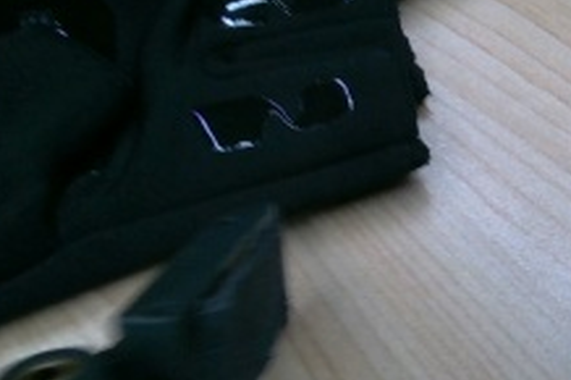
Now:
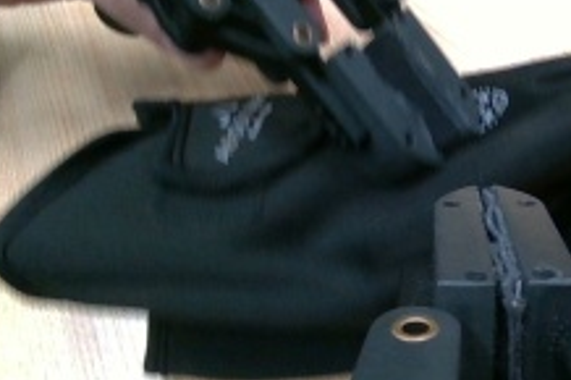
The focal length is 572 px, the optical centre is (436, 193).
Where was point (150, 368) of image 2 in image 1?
out of view
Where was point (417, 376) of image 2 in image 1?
on the gripper
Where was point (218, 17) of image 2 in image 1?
out of view
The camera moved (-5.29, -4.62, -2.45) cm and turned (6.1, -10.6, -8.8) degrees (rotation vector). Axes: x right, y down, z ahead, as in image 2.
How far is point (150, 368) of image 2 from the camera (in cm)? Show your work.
In image 1: out of view, so can't triangulate
Depth by eye ≈ 15.9 cm
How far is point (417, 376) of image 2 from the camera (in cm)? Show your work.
In image 1: it moves with the camera, so can't triangulate
Depth by eye ≈ 6.0 cm
